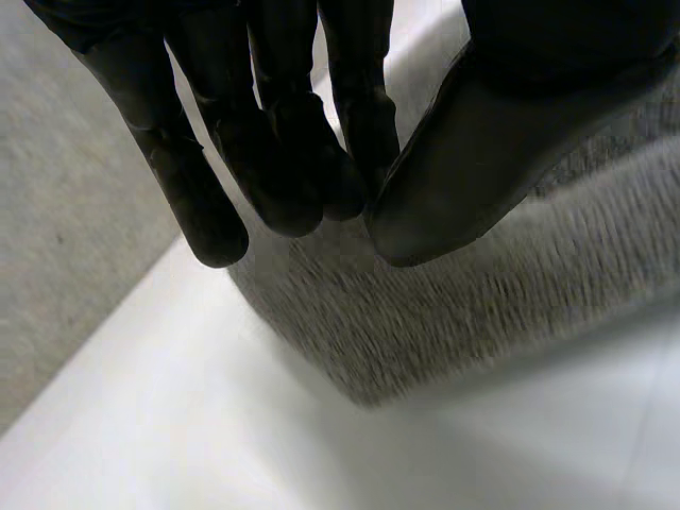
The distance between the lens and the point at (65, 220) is 48.2 cm.
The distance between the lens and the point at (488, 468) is 16.3 cm.
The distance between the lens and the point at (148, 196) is 53.7 cm.
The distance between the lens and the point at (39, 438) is 39.7 cm.
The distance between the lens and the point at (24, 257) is 46.0 cm.
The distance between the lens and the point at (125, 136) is 51.6 cm.
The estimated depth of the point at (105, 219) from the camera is 50.8 cm.
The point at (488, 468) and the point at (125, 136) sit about 53.5 cm from each other.
